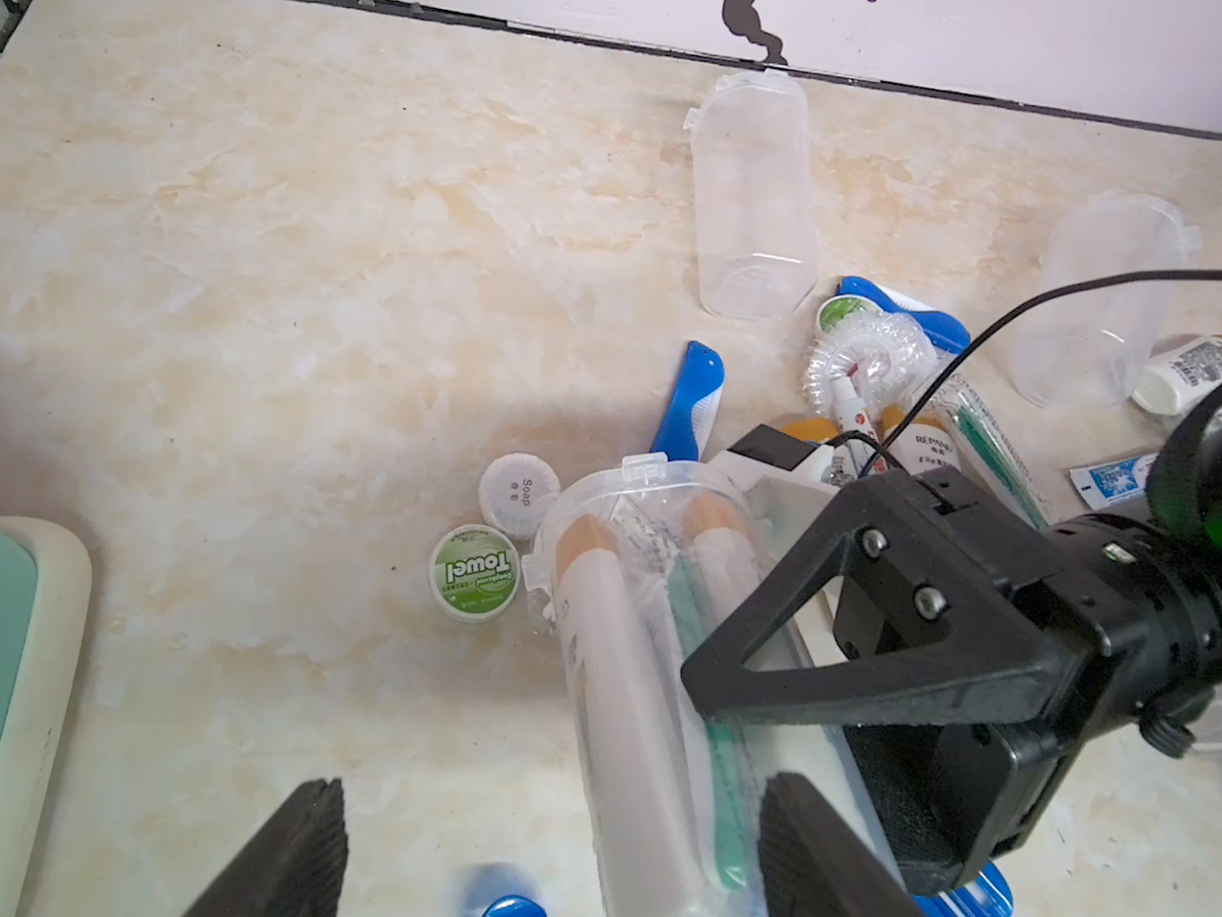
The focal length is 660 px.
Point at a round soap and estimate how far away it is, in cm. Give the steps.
Location: (475, 559)
Endpoints: (473, 525), (473, 622)
Size in pixels = 622 − 525 = 97 px
Physical size ≈ 4.7 cm
Depth = focal length × physical size / size in pixels = 660 × 4.7 / 97 = 32.0 cm
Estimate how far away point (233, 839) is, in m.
0.28
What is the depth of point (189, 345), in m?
0.37
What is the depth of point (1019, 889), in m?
0.32
